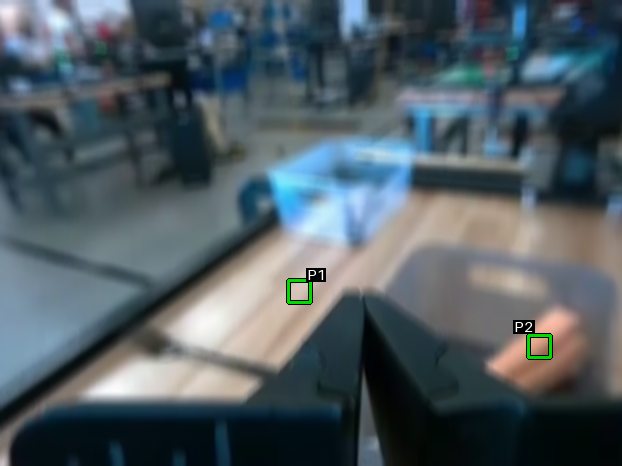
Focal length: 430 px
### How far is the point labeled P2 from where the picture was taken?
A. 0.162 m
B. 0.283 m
B

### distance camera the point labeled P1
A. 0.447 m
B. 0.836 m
A

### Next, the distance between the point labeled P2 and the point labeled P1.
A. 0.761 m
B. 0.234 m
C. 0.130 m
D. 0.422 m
B

